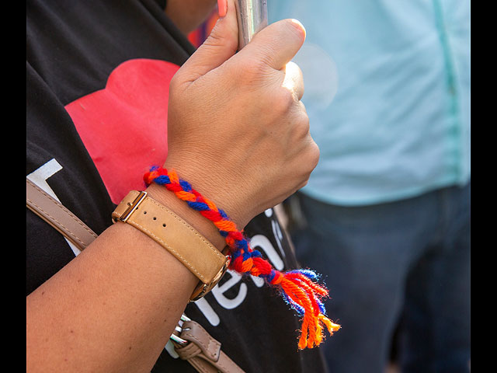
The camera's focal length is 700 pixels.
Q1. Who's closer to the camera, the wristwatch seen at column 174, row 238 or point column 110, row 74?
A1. The wristwatch seen at column 174, row 238

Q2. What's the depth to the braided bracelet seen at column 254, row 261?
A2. About 40.7 cm

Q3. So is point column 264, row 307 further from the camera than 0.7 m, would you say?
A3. No

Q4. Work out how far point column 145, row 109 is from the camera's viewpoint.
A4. About 45.5 cm

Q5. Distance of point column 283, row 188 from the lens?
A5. About 41.6 cm

